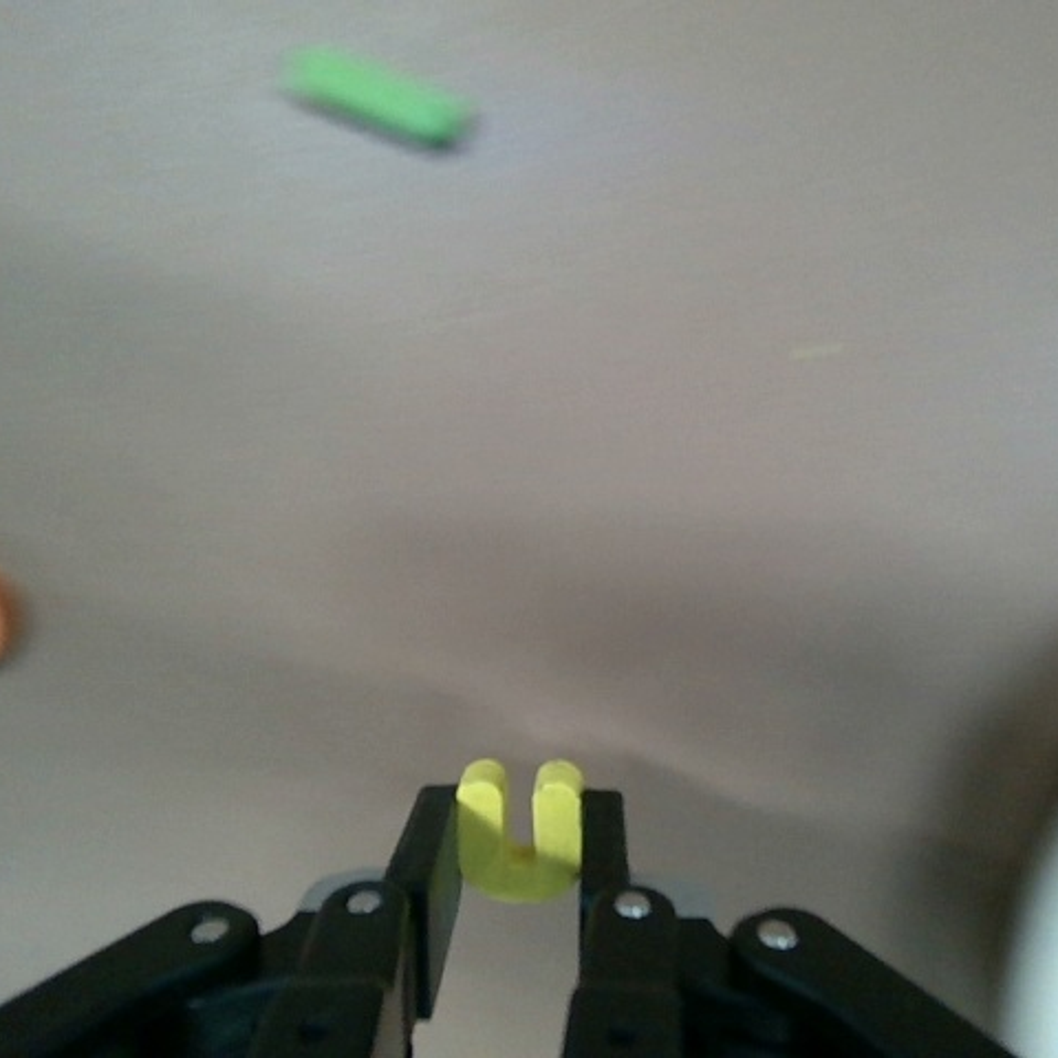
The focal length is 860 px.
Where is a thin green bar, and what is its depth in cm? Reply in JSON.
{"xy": [347, 87], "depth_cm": 15.9}
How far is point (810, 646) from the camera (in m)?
0.19
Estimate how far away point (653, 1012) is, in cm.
9.0
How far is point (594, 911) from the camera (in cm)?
11.6
